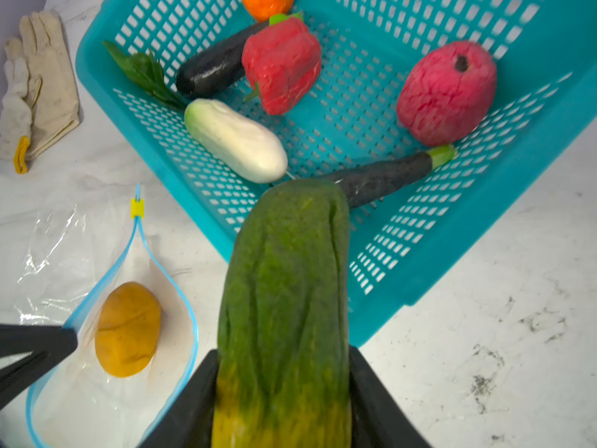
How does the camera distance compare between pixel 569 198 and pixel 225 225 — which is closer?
pixel 225 225

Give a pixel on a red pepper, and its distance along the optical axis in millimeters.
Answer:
(281, 62), 224 millimeters

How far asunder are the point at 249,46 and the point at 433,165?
0.635 feet

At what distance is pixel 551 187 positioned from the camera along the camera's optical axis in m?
0.222

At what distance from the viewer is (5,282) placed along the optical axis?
1.223 feet

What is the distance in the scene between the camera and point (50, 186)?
14.49 inches

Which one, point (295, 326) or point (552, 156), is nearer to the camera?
point (295, 326)

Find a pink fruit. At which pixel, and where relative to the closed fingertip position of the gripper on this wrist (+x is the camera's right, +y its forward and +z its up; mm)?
(446,92), offset (114, 92, 136)

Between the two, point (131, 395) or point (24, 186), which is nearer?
point (131, 395)

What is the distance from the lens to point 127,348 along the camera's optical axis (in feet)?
0.790

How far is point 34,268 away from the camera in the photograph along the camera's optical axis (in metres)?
0.359

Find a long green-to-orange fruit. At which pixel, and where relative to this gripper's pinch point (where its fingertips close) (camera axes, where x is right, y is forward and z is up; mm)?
[283,271], offset (3, -17, 34)

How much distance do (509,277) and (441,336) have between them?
0.235 feet

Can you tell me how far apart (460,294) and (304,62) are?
0.789 ft

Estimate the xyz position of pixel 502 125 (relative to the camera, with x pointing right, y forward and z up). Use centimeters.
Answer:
(13.9, 18.2, 6.4)

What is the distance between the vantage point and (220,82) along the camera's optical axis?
279 millimetres

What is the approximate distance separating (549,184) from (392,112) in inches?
5.44

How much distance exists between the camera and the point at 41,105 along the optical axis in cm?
38.5

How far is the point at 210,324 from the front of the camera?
0.282m

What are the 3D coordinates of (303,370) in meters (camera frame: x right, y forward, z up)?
(0.001, 0.071, -0.038)
